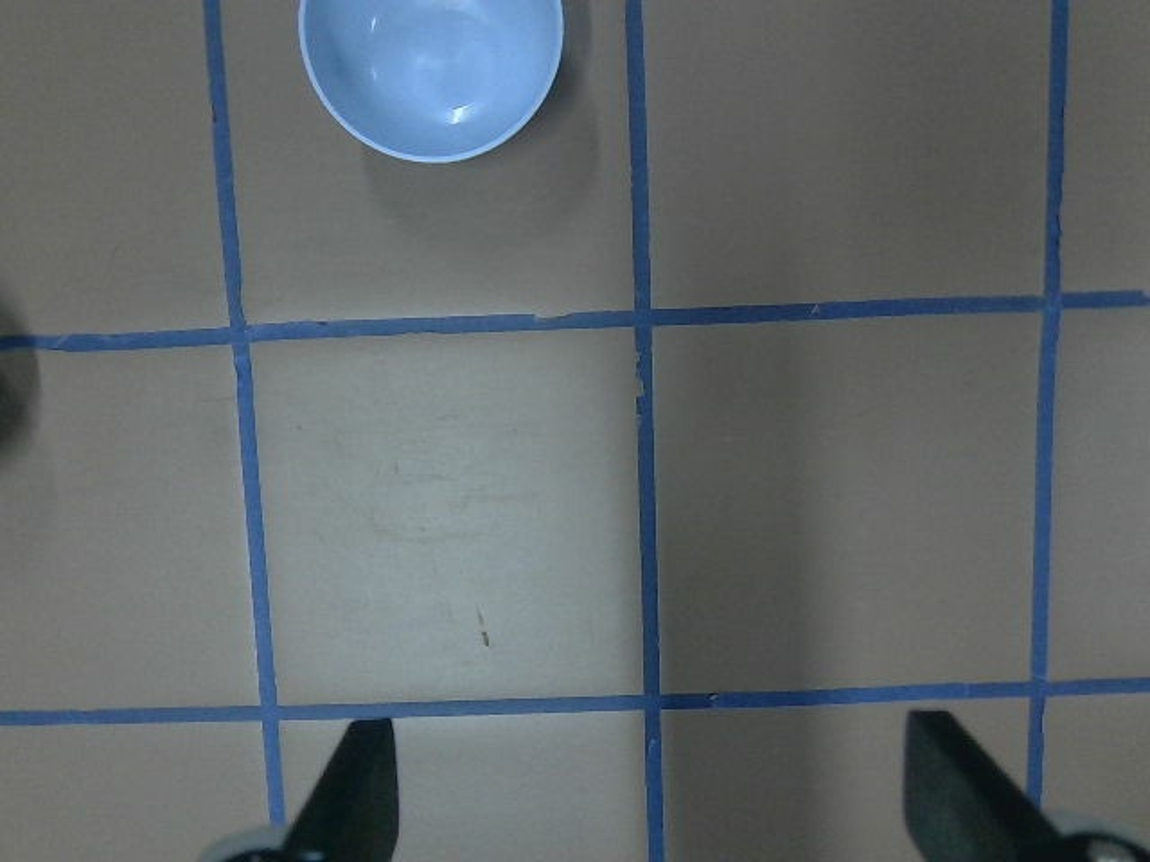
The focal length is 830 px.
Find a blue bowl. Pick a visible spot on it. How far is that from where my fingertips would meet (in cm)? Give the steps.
Where the fingertips would meet: at (644, 733), depth ≈ 16.0 cm
Blue bowl: at (428, 79), depth ≈ 47.9 cm
Ahead = object depth - fingertip depth = 47.9 - 16.0 = 31.9 cm
Right of the fingertips ≈ -9.9 cm
Down from the fingertips ≈ -26.1 cm
Straight-line distance = √(ahead² + right² + down²) = √(31.9² + (-9.9)² + (-26.1)²) = 42.4 cm
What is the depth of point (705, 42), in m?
0.48
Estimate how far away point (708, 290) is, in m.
0.49
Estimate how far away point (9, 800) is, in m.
0.54
